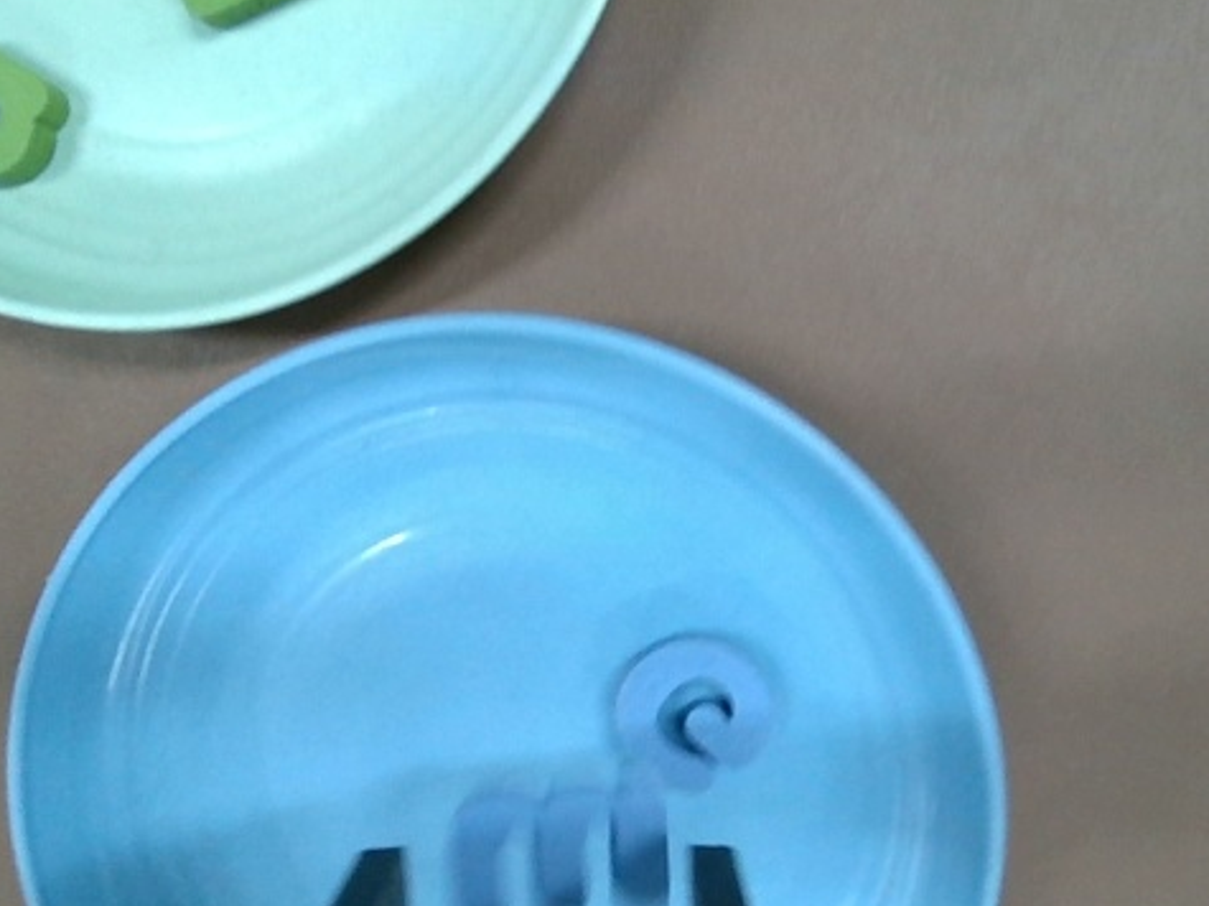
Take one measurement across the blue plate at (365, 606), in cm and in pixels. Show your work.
Real size ≈ 19.6 cm
Edges: (13, 727), (993, 727)
Size in the image = 993 − 13 = 980 px
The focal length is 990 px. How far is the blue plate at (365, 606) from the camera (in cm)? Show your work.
Depth = focal length × real size ÷ size in the image = 990 × 19.6 ÷ 980 = 19.8 cm
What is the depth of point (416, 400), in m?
0.201
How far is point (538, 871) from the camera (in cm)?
21.7
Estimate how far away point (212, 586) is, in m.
0.211
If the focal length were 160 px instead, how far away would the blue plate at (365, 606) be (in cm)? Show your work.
Depth = focal length × real size ÷ size in the image = 160 × 19.6 ÷ 980 = 3.2 cm
